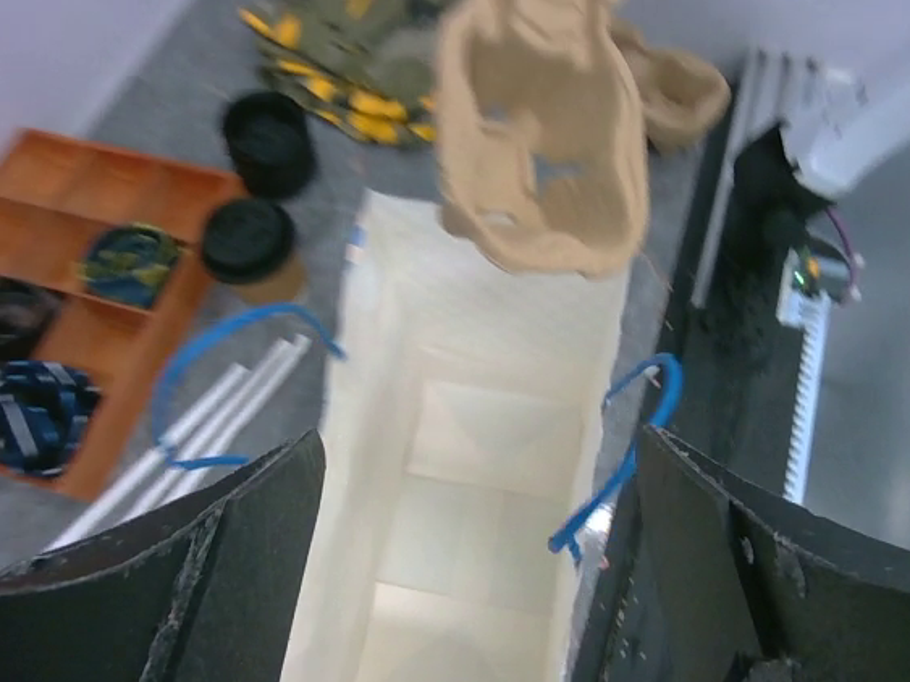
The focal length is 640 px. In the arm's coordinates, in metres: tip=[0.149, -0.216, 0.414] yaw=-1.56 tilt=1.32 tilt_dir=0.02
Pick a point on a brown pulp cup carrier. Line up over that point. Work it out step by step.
Brown pulp cup carrier: at (537, 89)
Spot straight below the gripper: (502, 595)
Offset right in the picture: about 0.023 m
Offset up in the picture: about 0.166 m
Picture right, in the arm's axes = (cos(yaw), sin(yaw)) = (cos(-1.56), sin(-1.56)) = (0.011, -1.000)
Picture up, in the arm's axes = (-sin(yaw), cos(yaw)) = (1.000, 0.011)
Move = offset right * picture right + offset up * picture up = 0.023 * (0.011, -1.000) + 0.166 * (1.000, 0.011) = (0.166, -0.021) m
Target = tip + move = (0.149, -0.216) + (0.166, -0.021) = (0.315, -0.237) m
Distance to move = sqrt(0.166^2 + (-0.021)^2) = 0.167 m
Already lined up (within 0.02 m)? 0.167 >= 0.02, so no
